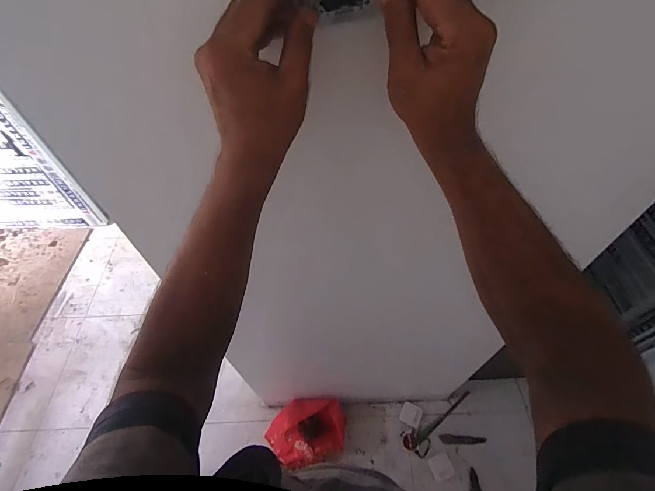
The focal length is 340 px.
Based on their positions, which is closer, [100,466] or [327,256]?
[100,466]

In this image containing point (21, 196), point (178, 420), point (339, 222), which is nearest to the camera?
point (178, 420)

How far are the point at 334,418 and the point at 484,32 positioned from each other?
4.336ft

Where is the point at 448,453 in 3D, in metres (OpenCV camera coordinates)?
(0.469, 0.808, 1.329)

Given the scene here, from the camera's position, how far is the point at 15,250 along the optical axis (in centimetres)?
197.0

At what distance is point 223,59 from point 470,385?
4.990ft

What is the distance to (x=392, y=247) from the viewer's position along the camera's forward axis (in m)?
1.258

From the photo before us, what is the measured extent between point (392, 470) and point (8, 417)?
1.611 metres

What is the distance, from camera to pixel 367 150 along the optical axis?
116.9 centimetres

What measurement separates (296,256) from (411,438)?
83.4cm

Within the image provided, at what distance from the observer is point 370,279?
4.251ft

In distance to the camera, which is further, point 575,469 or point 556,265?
point 556,265

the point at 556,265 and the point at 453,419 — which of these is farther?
the point at 453,419

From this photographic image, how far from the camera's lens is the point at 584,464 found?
21.3cm

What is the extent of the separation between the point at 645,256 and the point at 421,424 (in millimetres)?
993

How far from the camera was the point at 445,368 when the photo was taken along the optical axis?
1348 millimetres

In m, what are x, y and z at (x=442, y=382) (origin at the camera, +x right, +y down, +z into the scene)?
(0.453, 0.540, 1.355)

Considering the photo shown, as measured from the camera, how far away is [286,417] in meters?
1.268

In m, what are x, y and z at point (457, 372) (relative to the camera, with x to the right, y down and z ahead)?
(0.510, 0.496, 1.343)

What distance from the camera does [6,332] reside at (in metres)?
1.610

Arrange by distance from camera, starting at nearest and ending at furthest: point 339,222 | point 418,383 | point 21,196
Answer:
point 339,222 → point 418,383 → point 21,196

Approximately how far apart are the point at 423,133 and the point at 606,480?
255mm

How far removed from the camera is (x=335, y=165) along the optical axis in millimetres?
1176
